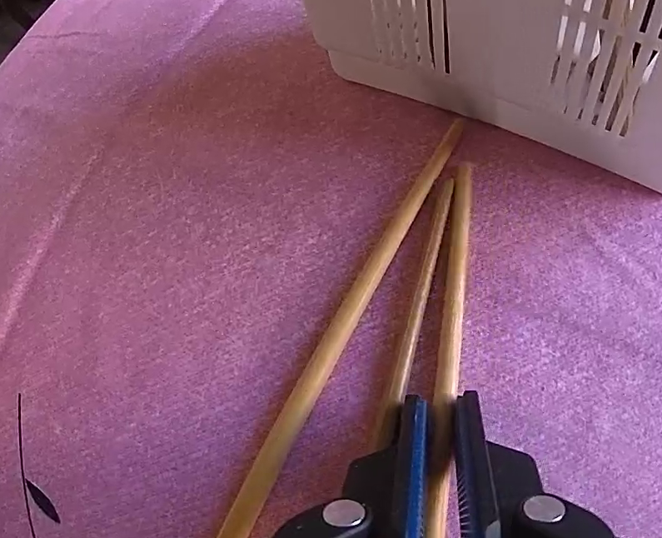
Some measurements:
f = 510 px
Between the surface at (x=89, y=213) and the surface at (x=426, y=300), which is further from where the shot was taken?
The more distant is the surface at (x=89, y=213).

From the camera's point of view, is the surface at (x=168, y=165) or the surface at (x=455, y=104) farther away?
That would be the surface at (x=168, y=165).

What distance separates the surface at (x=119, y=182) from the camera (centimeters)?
It's 18.5 cm away.

